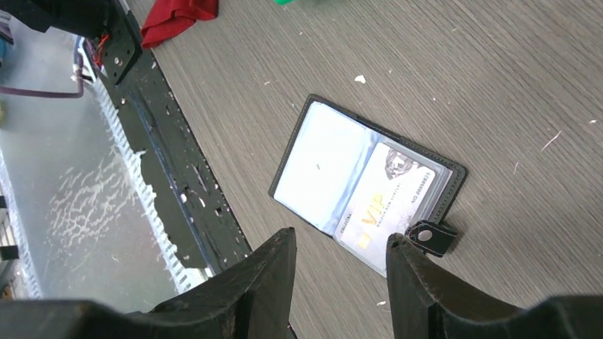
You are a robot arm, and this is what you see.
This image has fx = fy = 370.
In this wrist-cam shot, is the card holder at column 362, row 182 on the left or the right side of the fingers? The card holder? right.
